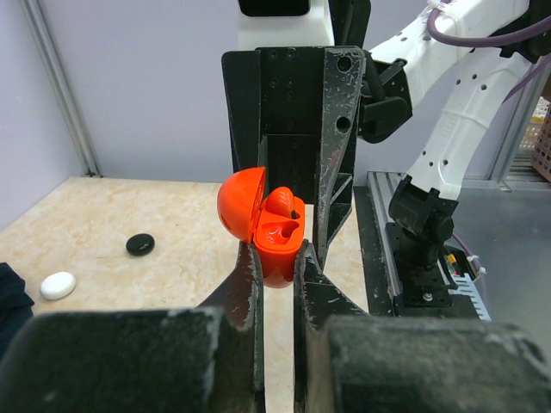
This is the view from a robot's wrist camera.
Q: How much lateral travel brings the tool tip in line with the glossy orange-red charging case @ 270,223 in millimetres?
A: 5 millimeters to the left
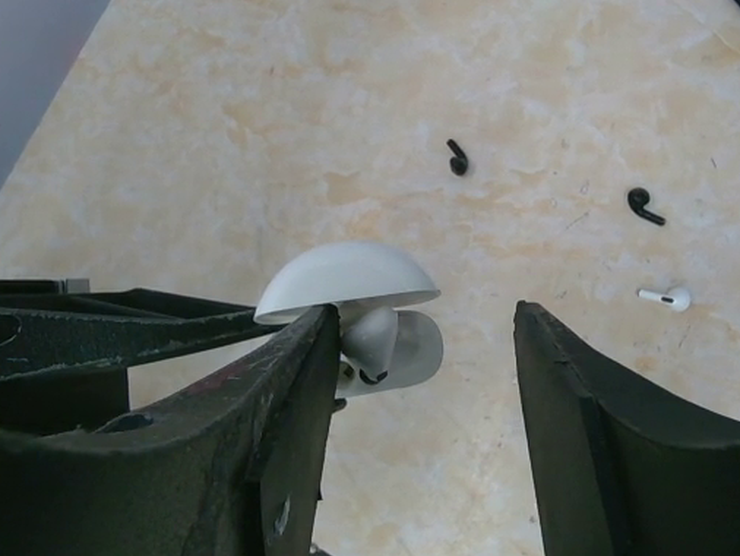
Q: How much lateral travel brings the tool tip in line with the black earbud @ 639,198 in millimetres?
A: 141 millimeters to the right
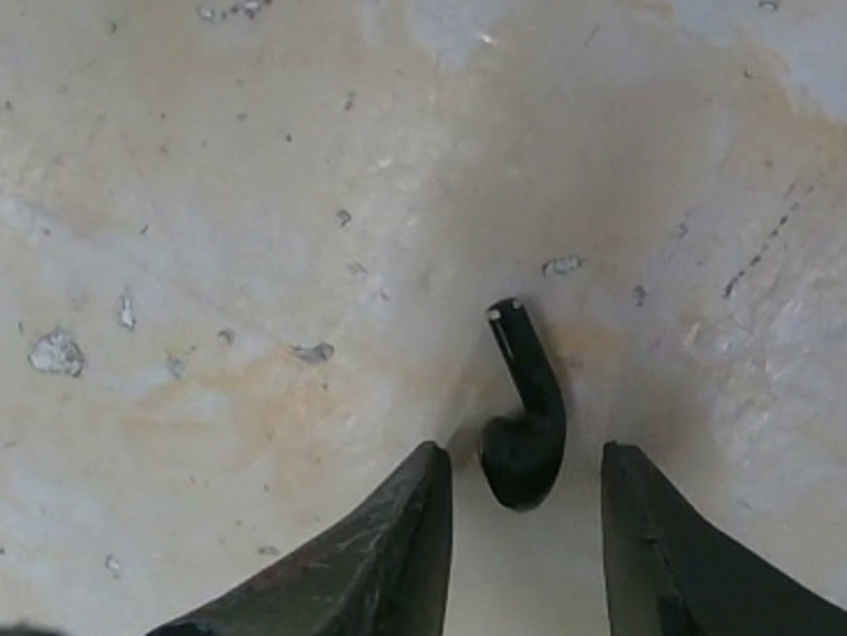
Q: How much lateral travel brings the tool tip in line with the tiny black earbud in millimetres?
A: 2 millimeters to the left
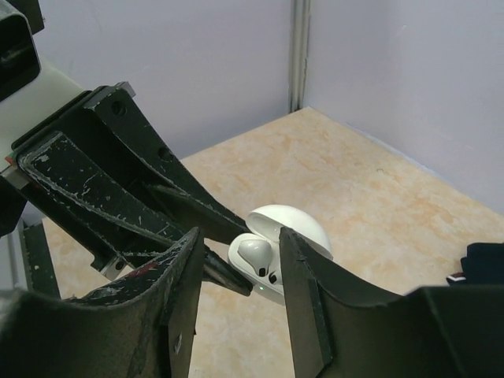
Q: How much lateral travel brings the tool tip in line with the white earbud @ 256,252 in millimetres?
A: 6 millimeters to the right
